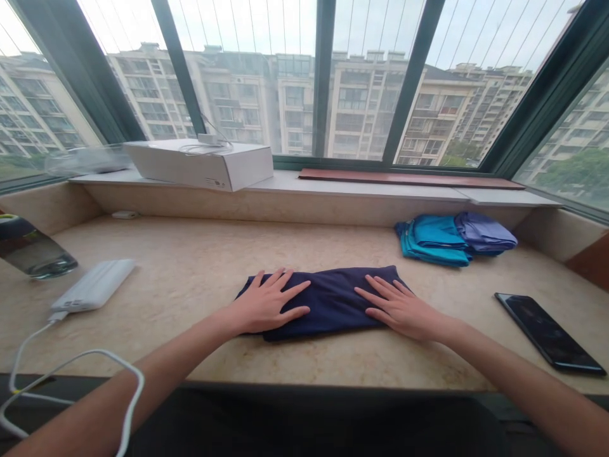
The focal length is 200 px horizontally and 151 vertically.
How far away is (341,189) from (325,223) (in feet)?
0.55

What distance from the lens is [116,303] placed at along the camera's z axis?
1.459ft

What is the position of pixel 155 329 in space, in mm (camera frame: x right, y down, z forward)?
(-258, 234, 384)

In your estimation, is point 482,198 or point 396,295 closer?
point 396,295

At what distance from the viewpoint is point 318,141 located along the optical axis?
77.7 centimetres

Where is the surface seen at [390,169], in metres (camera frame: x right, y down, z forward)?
(0.360, -0.327, 0.801)

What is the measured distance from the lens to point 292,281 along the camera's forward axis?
0.42 m

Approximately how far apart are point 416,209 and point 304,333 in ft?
1.86

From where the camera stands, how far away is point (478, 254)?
559 mm

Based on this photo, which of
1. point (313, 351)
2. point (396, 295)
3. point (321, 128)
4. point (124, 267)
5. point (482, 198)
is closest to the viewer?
point (313, 351)

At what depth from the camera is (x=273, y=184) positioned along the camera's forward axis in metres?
0.68

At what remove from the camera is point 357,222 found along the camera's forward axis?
701mm

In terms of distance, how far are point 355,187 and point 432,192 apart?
254 mm

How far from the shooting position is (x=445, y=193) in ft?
2.01

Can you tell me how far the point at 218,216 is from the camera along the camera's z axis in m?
0.77

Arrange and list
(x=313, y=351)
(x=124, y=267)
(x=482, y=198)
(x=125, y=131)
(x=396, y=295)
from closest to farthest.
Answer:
(x=313, y=351), (x=396, y=295), (x=124, y=267), (x=482, y=198), (x=125, y=131)

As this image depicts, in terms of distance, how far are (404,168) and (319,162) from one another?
1.190ft

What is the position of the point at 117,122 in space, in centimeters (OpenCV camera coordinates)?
(-67.2, -51.0, 77.9)

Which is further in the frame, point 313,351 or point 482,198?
point 482,198

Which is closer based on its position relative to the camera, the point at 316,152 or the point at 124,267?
the point at 124,267

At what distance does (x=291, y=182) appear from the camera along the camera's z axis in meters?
0.69

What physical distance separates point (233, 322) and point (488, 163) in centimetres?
114.3

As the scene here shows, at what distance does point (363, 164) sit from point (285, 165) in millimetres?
312
